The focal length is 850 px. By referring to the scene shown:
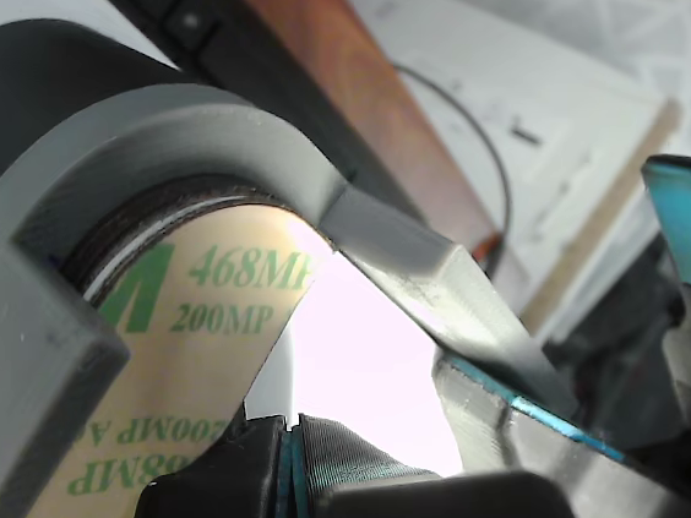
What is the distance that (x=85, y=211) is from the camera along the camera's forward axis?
0.093 m

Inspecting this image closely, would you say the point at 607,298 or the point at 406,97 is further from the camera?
the point at 607,298

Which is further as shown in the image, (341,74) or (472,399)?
(341,74)

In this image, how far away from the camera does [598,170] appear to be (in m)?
1.615

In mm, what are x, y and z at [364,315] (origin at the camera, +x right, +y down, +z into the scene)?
(3, 9, 133)

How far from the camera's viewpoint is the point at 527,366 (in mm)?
151

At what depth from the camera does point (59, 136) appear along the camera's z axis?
0.093 meters

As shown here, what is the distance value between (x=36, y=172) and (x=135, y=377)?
0.028 metres

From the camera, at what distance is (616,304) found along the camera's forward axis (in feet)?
6.821

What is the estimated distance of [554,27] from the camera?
2028mm

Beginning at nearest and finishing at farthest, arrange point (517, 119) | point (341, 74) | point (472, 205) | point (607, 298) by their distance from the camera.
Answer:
point (341, 74)
point (472, 205)
point (517, 119)
point (607, 298)

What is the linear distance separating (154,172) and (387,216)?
0.037m

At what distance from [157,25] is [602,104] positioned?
4.615 ft

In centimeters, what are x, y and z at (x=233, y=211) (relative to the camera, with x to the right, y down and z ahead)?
(-1.3, -0.6, 9.9)

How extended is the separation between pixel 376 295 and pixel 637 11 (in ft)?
6.959

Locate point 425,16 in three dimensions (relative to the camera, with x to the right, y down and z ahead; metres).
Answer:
(0.179, -0.551, 1.841)

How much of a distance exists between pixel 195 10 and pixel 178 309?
394 mm

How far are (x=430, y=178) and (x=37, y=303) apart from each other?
70.0 centimetres

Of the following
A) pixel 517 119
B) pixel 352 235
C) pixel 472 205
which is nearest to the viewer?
pixel 352 235

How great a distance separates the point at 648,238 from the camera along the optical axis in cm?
207.0

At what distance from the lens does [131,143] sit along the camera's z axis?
9.4 centimetres

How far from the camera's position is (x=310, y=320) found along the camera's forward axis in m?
0.122

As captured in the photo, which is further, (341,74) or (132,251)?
(341,74)
